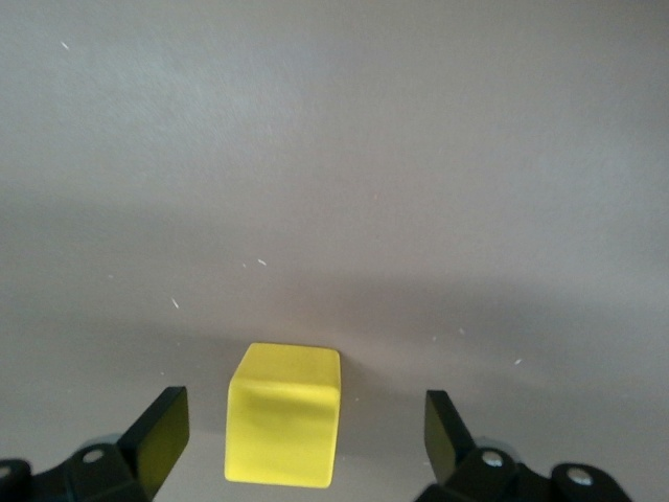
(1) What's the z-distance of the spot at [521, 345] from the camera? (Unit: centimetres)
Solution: 22.3
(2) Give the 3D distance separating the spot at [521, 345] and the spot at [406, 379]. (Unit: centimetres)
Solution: 6.6
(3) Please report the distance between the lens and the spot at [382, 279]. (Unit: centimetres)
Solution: 22.0
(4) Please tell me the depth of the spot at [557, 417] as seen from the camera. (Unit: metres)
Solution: 0.229
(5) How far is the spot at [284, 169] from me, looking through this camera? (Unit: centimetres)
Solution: 21.3
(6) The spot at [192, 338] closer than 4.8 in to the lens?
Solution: Nope
